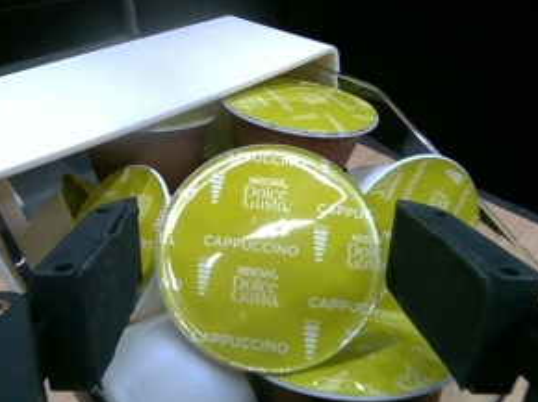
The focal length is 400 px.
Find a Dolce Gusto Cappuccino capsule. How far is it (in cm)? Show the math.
Pixel: (268, 254)
Edges: (269, 145), (269, 371)
Apparent size = 371 − 145 = 226 px
Real size ≈ 5.0 cm
Distance = focal length × real size ÷ apparent size = 400 × 5.0 ÷ 226 = 8.8 cm
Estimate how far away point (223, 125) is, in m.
0.14
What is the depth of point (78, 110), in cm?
12.0
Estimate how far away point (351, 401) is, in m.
0.08
